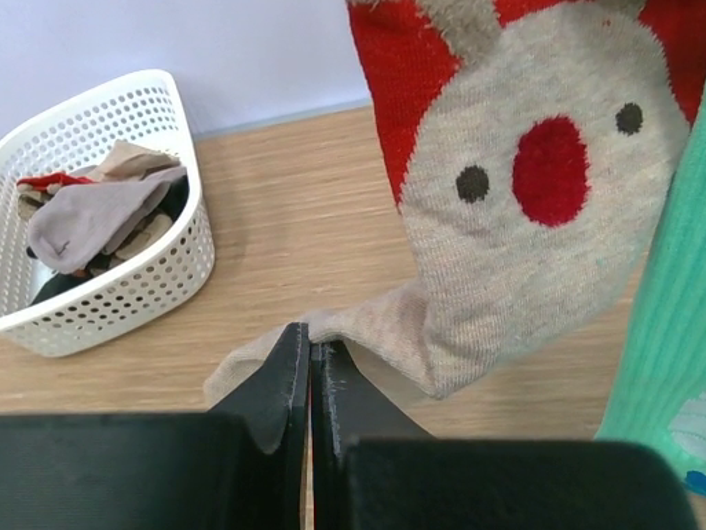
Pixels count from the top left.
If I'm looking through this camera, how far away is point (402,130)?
~0.096 meters
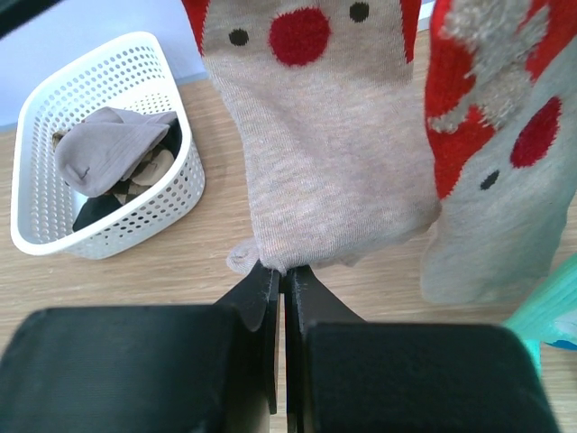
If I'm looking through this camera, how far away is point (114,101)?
~0.605 meters
